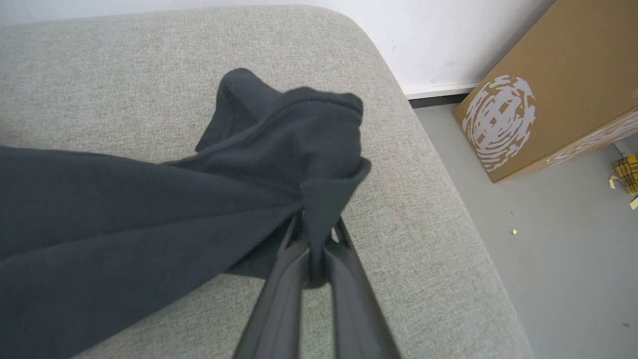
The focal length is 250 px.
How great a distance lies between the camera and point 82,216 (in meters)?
0.13

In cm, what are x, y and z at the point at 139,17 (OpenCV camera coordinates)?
(-18.2, -16.7, 24.3)

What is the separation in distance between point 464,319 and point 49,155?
0.28 metres

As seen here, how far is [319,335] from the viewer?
138 millimetres

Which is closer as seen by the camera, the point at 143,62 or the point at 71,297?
the point at 71,297

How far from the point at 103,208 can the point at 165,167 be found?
3.9 cm

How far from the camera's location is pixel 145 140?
0.17m

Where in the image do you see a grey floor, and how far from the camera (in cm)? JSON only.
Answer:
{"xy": [548, 259], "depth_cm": 56.9}

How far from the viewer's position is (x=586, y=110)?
1.366 feet

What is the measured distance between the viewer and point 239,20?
25.7 centimetres

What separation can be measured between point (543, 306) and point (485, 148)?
1.260 ft

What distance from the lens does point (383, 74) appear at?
0.862ft

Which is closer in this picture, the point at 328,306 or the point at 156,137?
the point at 328,306

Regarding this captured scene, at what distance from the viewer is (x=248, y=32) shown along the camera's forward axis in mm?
246

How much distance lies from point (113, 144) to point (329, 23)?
25.3 cm

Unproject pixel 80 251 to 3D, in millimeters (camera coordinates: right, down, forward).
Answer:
(-124, 38, 125)

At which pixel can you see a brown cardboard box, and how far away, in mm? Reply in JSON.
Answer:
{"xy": [544, 99], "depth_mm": 480}

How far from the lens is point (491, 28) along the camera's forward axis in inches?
19.99

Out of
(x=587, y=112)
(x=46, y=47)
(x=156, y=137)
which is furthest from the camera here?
(x=587, y=112)
